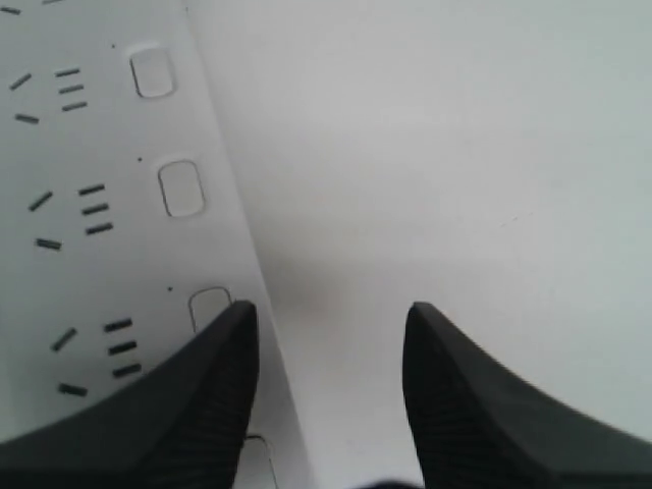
If a text caption were centered exactly between the strip and the switch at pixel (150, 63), on which side of the caption would the switch be: right or left?

Right

Pushing a blind up over this picture from the bottom, which disappears first: the strip or the switch?

The strip

Which way should the camera turn, right or left, for the strip to leave the frame before whatever is at the centre of the current view does?

Right

Looking from the bottom of the picture upward, is the switch seen later than the strip?

Yes

Would an arrow drawn from the gripper pointing toward the switch aim to the left or right?

Left

